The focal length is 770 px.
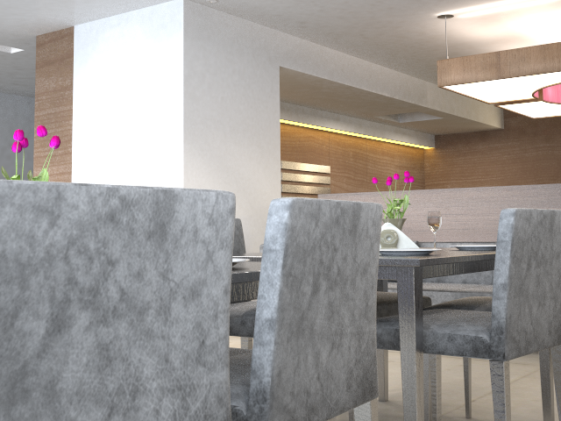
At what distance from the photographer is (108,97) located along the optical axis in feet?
20.7

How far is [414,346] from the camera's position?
2.02 m

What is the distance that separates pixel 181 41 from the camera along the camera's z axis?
230 inches

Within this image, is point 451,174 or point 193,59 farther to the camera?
point 451,174

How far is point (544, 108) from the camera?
7.73 m

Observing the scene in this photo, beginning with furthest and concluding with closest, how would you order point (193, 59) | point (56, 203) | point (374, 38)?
point (374, 38), point (193, 59), point (56, 203)

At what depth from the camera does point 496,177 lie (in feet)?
37.7

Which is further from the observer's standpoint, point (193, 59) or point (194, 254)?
point (193, 59)

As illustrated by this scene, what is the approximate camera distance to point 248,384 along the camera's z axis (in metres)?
1.31

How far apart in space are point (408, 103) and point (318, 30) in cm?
248

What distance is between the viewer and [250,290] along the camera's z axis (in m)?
1.50

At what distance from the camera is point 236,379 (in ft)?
4.36

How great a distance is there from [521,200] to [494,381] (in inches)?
141

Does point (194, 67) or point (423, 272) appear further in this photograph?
point (194, 67)

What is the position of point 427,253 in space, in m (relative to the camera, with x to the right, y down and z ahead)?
(0.43, 0.13, 2.31)

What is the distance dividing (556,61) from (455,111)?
4120 mm

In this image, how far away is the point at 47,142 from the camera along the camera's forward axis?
675 centimetres

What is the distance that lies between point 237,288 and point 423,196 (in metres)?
4.46

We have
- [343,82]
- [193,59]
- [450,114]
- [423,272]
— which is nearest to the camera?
[423,272]

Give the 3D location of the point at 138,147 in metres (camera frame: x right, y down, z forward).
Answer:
(-1.12, -0.49, 6.07)

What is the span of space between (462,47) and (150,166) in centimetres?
348

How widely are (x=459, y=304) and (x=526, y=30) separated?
16.5ft

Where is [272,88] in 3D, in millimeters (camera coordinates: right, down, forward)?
(-73, -1072, 6735)
